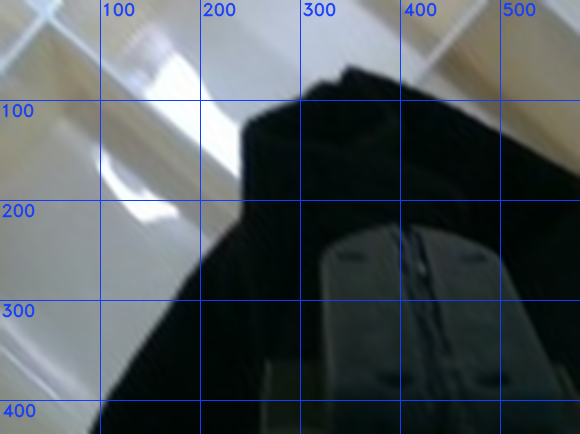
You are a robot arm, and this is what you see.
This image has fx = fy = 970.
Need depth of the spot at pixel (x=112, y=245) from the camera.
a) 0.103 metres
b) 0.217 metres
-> b)
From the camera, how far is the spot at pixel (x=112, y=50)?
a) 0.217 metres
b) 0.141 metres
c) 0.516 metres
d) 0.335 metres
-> a)
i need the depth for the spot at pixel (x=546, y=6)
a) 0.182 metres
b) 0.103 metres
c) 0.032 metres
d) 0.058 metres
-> a)
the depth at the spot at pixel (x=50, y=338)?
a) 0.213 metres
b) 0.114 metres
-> a)
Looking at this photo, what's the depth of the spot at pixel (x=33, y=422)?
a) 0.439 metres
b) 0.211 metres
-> b)
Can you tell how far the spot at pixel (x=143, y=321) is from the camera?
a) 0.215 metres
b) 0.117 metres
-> a)
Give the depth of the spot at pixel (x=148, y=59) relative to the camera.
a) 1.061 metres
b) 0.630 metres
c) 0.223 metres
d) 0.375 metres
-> c)
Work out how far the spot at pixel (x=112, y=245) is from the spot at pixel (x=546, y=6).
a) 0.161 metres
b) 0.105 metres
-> b)
